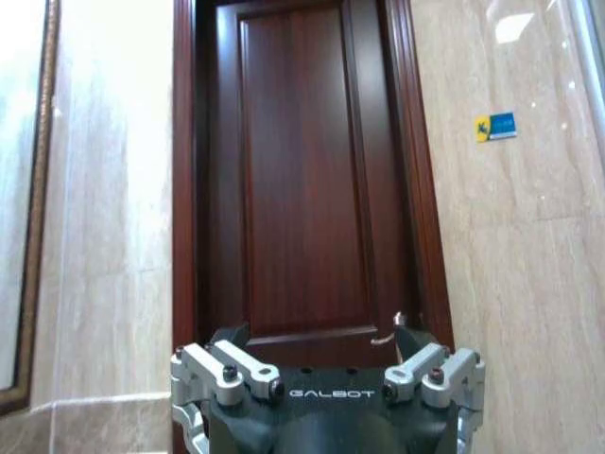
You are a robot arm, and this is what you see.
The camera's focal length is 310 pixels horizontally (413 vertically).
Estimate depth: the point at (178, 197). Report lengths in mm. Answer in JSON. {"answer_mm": 985}
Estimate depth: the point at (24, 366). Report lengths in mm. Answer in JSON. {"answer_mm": 840}
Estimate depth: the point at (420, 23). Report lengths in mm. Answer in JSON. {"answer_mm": 1041}
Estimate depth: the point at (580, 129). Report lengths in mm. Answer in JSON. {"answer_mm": 940}
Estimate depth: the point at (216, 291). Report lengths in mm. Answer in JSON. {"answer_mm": 1048}
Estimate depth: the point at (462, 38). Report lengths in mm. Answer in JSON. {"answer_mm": 1019}
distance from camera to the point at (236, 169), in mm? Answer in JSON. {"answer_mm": 1111}
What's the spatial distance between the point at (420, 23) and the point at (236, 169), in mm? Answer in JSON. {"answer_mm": 742}
